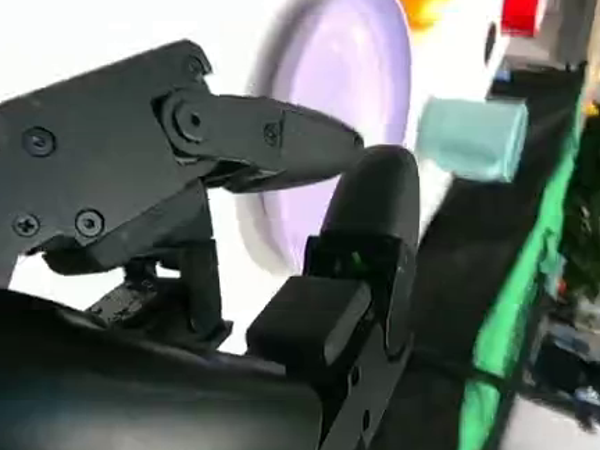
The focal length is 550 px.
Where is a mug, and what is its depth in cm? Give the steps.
Position in the image: (472, 139)
Edge pixels: (468, 179), (472, 101)
Size in the image = sqrt((472 - 468)^2 + (179 - 101)^2) = 78 px
Actual size ≈ 7.9 cm
Depth = focal length * actual size / size in the image = 550 * 7.9 / 78 = 55.7 cm
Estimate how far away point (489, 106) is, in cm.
53.8
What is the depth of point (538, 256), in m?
1.08
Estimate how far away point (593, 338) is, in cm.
479.6
